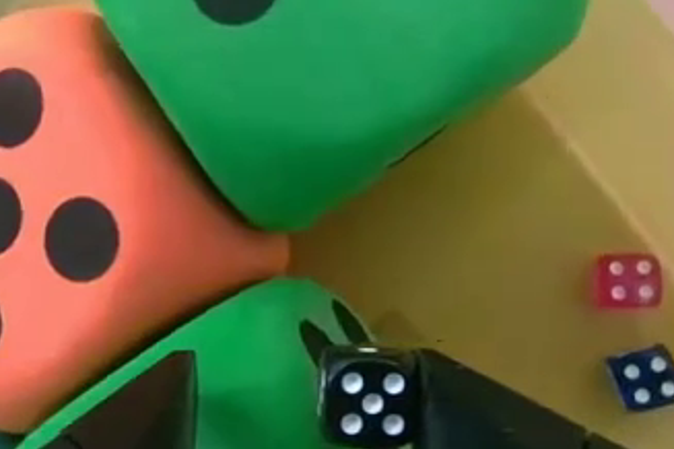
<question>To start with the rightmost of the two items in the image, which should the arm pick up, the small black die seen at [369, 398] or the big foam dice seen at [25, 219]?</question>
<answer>The small black die.</answer>
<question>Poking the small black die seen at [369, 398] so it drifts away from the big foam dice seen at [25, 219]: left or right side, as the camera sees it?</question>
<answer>Left.</answer>
